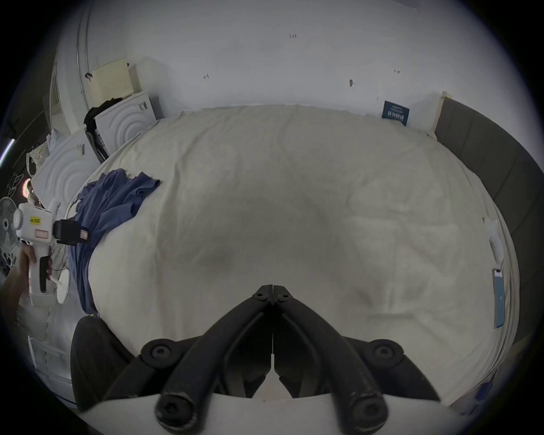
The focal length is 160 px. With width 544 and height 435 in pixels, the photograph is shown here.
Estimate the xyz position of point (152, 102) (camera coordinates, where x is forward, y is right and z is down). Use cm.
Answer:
(102.8, -119.0, -114.5)

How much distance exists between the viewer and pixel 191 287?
0.180m

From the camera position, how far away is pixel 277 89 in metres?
0.802

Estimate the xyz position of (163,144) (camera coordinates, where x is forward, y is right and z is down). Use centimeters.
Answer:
(51.3, -43.7, -29.8)

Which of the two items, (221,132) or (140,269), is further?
(221,132)

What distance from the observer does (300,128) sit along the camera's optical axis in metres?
0.463

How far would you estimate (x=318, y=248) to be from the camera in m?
0.202

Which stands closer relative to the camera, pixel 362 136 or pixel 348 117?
pixel 362 136

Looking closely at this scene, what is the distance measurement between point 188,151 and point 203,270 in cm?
38.6

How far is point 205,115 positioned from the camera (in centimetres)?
73.2

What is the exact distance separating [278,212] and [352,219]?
0.114 metres

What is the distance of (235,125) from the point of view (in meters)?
0.532

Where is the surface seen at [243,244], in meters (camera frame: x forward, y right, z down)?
(0.215, -0.039, 0.036)

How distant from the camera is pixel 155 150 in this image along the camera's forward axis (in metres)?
0.482

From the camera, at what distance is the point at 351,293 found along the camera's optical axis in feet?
0.528

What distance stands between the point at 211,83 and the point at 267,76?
1.441ft

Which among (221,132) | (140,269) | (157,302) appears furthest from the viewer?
(221,132)

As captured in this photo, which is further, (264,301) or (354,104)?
(354,104)

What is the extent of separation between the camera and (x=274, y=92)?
82.3 centimetres

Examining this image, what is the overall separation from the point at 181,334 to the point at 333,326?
0.178 m

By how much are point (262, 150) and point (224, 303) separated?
0.336 metres

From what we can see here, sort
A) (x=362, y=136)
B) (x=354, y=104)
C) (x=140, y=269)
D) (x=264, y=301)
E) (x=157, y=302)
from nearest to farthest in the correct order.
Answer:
(x=264, y=301) < (x=157, y=302) < (x=140, y=269) < (x=362, y=136) < (x=354, y=104)

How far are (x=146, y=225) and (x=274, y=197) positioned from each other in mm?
253
